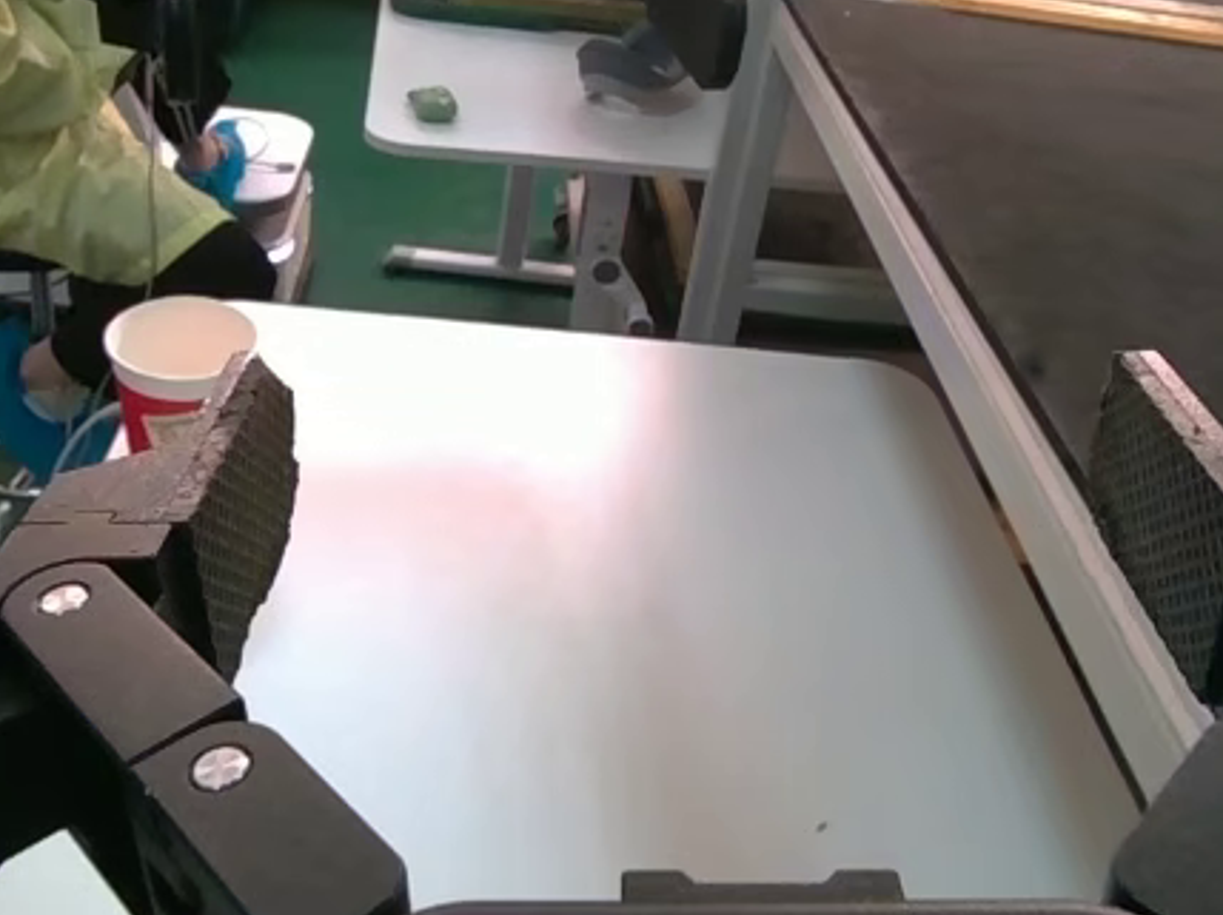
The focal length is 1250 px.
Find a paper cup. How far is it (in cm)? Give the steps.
Position in the image: (175, 366)
Endpoints: (119, 398), (223, 305)
Size in the image = sqrt((223 - 119)**2 + (398 - 305)**2) = 140 px
Actual size ~ 8.2 cm
Distance from the camera = focal length * actual size / size in the image = 1250 * 8.2 / 140 = 73.2 cm
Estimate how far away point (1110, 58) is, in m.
0.96
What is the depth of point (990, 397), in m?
0.53
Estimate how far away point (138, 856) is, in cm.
8.6
